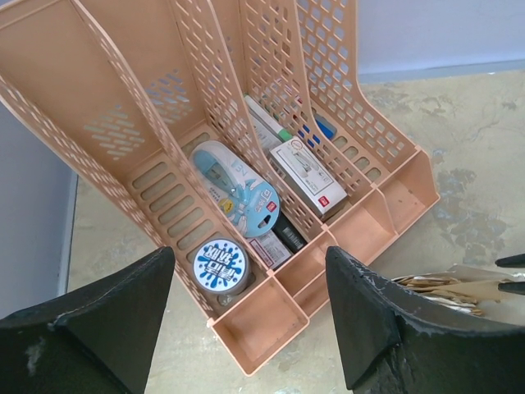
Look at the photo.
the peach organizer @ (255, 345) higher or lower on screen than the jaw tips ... Lower.
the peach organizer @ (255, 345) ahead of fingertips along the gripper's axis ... 5.2 cm.
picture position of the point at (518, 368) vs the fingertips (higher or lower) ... Lower.
